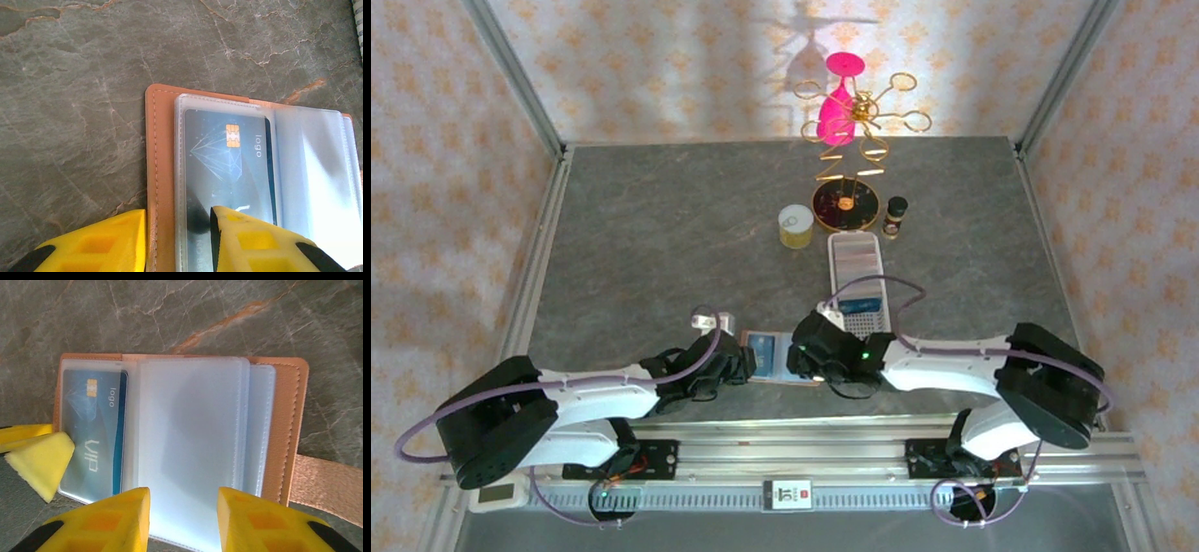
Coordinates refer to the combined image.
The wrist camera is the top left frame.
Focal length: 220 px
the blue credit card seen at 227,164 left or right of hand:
right
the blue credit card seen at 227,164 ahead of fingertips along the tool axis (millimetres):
18
